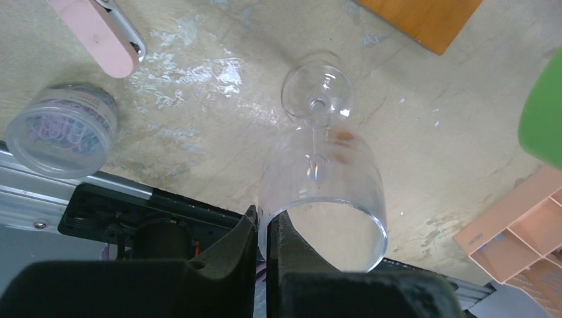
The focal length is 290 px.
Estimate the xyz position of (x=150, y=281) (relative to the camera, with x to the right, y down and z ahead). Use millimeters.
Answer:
(-17, 15, 36)

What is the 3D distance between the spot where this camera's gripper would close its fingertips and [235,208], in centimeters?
22.0

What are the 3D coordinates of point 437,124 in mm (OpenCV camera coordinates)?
(191, -47, 356)

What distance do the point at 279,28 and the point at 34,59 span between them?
18.9 centimetres

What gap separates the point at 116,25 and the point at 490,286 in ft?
3.333

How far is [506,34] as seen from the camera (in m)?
0.301

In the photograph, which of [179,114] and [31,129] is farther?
[179,114]

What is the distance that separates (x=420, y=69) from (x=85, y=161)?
1.062ft

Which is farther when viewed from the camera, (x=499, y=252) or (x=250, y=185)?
(x=499, y=252)

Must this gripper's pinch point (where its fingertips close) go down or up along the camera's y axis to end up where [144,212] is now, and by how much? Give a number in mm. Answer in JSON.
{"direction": "down", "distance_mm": 31}

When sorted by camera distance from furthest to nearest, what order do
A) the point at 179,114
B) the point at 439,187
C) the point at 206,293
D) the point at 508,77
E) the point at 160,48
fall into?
the point at 439,187 > the point at 508,77 > the point at 179,114 > the point at 160,48 > the point at 206,293

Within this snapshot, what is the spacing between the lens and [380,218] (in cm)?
12.7

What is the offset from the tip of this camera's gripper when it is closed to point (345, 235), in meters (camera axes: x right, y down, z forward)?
(0.038, 0.012, -0.004)

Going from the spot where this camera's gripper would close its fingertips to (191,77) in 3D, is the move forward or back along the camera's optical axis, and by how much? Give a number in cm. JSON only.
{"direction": "forward", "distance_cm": 10.0}

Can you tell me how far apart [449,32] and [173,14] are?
9.53 inches

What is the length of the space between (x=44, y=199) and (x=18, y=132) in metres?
0.120

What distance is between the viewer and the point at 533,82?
0.353 metres

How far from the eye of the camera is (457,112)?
0.353 meters

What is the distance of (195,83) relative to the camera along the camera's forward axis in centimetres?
25.2

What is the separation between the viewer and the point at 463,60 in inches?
12.10

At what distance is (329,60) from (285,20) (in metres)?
0.056

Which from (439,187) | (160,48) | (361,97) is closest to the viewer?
(160,48)

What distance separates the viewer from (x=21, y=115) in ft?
0.614

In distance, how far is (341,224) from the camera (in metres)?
0.148

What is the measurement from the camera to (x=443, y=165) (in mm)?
410

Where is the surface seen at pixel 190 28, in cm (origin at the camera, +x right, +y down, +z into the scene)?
(-7.5, -10.6, 22.4)

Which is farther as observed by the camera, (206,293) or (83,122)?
(83,122)
